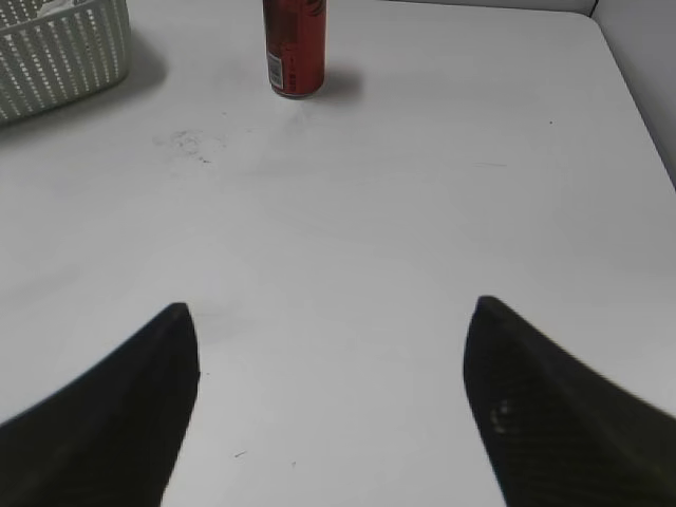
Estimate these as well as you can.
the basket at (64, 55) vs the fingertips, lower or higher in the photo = higher
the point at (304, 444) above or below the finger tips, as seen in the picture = below
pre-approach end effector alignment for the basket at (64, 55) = 8.8 in left; 1.1 in up
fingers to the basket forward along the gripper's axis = 14.9 in
